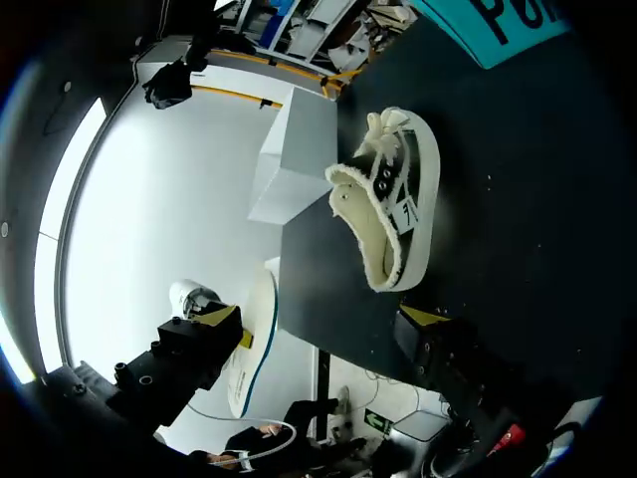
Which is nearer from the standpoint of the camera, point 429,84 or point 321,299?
point 429,84

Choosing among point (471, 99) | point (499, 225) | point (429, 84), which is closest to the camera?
point (499, 225)

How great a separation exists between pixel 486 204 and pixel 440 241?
0.074 metres

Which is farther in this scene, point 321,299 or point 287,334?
point 287,334

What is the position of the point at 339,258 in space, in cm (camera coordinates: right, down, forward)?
(4.0, 4.4, 42.0)

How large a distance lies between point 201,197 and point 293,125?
4.280ft

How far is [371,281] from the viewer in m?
0.260

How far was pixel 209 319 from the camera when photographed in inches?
3.39

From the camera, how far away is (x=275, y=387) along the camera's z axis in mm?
1465

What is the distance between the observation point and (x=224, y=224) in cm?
149.6

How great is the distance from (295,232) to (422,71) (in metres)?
0.562

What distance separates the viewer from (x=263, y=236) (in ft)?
5.350

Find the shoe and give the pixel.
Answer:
[382,233]

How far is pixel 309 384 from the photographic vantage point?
1.606 m

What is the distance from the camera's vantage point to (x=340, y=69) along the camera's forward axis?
1.845 m

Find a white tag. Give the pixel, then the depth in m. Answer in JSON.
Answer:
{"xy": [403, 213], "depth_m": 0.217}

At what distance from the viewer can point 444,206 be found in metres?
0.225

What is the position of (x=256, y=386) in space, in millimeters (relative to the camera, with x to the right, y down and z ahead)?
(-541, 1273, 1393)

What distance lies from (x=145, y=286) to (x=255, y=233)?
0.977 metres
